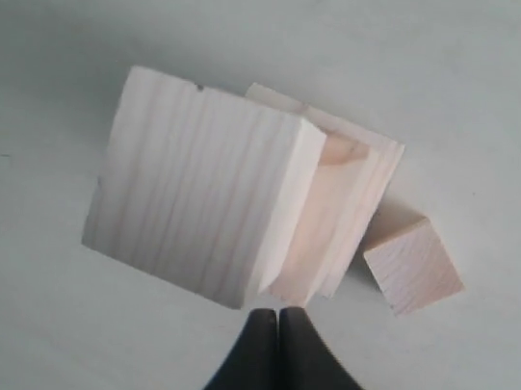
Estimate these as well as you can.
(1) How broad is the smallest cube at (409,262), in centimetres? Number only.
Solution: 3.8
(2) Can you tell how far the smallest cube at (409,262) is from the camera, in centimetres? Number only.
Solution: 24.7
